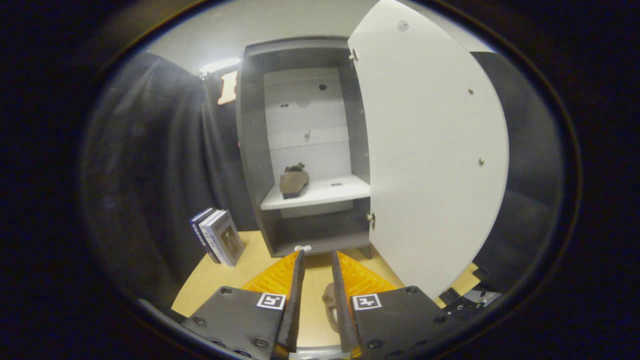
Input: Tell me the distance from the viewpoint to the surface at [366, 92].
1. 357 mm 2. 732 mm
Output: 1
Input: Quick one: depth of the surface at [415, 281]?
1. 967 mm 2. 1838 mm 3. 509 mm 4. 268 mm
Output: 4
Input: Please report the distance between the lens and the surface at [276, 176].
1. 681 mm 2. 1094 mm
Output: 1
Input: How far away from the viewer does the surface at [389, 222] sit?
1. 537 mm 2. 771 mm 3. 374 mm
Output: 3
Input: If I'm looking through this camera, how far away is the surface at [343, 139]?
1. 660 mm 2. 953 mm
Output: 1
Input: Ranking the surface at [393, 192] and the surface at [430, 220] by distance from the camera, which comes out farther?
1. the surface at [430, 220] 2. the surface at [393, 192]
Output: 2
